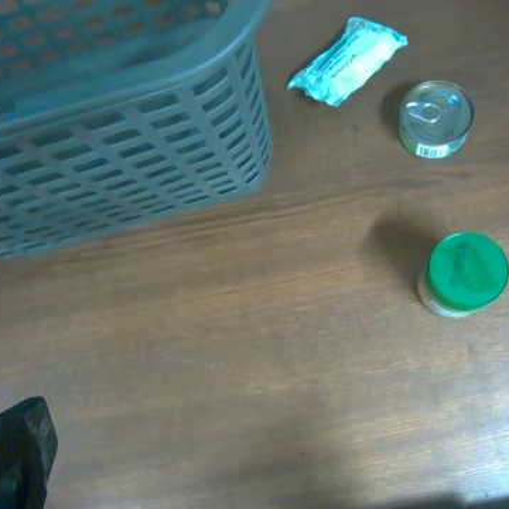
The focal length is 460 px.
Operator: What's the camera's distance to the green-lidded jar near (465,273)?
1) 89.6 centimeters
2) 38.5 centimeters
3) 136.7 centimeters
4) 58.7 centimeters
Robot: 2
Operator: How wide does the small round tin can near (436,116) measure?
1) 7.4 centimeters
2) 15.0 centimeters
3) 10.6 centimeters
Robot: 1
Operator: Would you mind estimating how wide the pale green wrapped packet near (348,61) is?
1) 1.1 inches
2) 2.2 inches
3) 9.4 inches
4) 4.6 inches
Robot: 2
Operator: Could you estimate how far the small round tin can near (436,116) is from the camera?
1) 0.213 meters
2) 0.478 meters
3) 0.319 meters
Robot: 2
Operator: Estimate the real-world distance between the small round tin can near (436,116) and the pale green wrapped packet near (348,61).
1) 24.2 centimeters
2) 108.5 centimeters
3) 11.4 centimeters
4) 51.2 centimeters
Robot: 3
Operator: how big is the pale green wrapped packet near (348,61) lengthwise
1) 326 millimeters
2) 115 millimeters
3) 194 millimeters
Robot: 2
